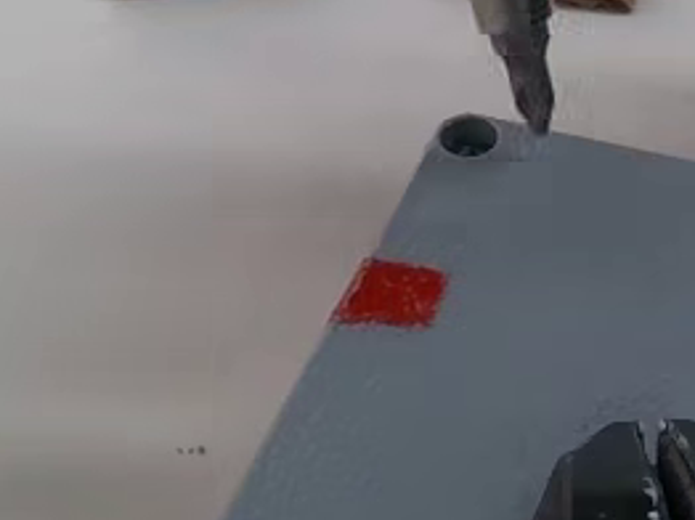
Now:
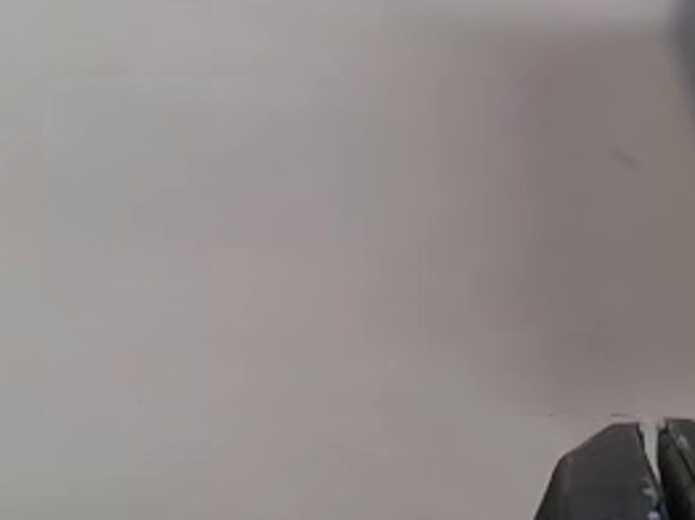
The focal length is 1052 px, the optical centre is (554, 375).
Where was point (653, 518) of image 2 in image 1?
on the gripper
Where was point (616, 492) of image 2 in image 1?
on the gripper
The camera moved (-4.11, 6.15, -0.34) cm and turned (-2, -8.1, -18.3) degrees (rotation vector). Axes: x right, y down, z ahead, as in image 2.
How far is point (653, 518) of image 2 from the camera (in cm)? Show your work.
Same point in image 1: it moves with the camera, so can't triangulate
Depth by eye ~ 7.4 cm
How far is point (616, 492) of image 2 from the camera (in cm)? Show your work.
Same point in image 1: it moves with the camera, so can't triangulate
Depth by eye ~ 7.7 cm
